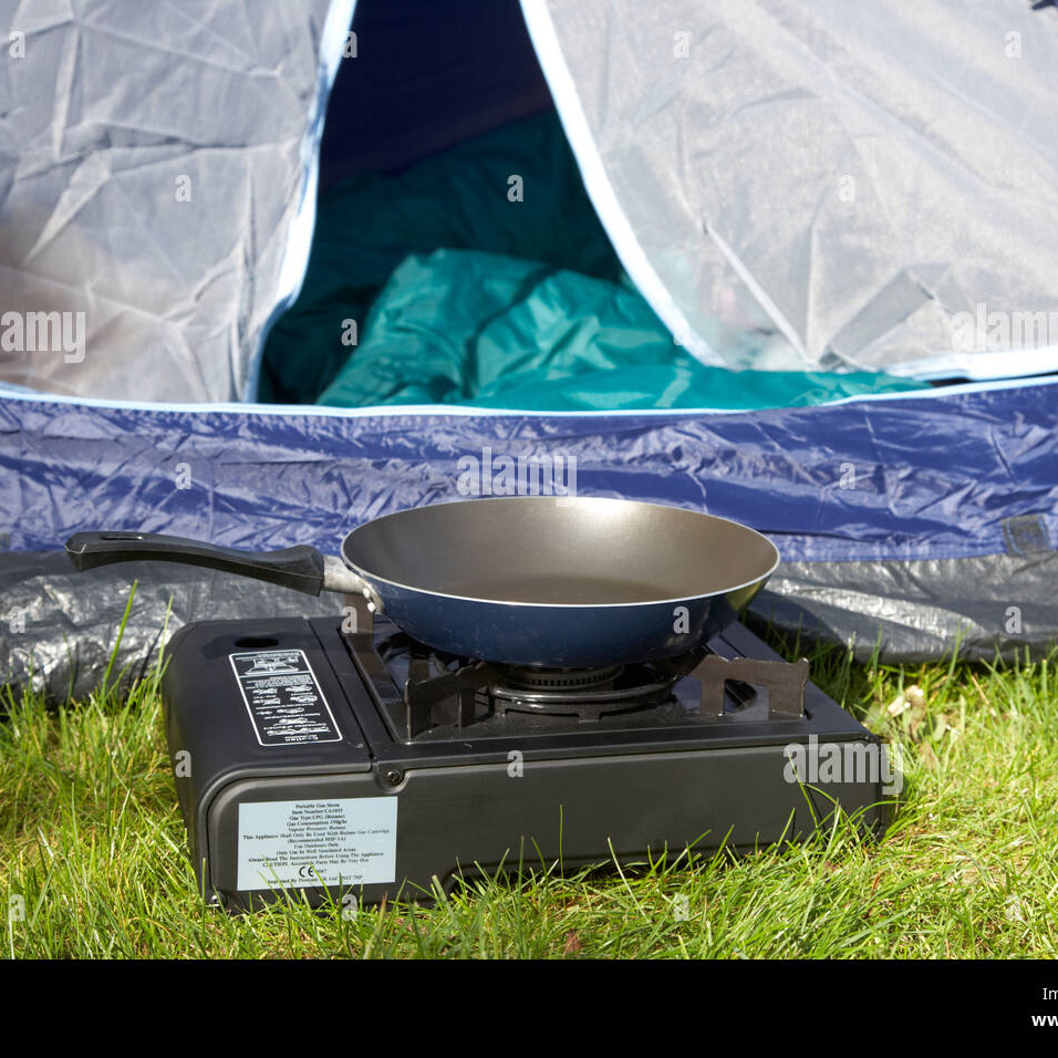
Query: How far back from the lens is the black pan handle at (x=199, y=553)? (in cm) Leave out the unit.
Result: 99.9
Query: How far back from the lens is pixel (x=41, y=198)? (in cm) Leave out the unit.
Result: 130.5
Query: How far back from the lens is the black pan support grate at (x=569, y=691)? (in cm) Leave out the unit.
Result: 98.7
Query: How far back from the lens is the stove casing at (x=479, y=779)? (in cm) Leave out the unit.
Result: 95.2
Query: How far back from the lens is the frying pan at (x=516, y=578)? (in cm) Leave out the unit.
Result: 107.5
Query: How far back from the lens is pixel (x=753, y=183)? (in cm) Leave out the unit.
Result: 137.8
